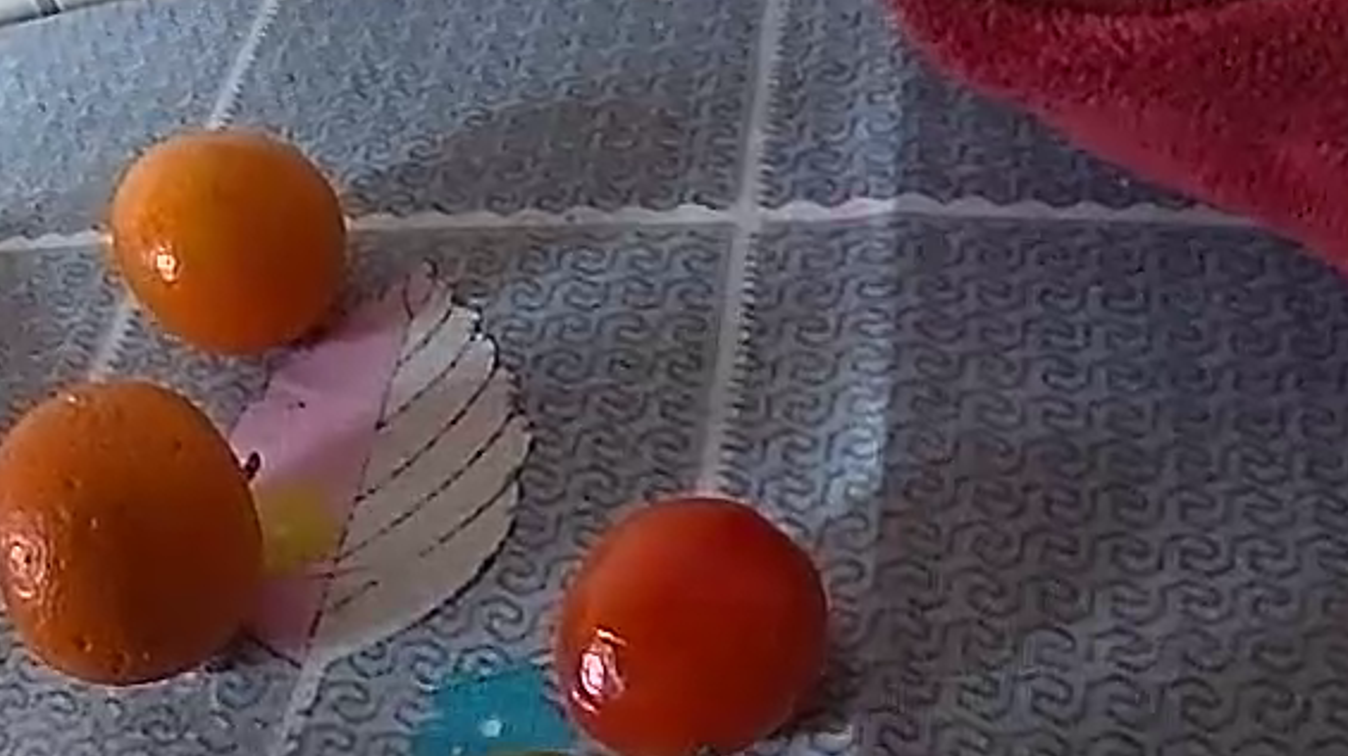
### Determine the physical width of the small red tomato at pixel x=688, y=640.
29 millimeters

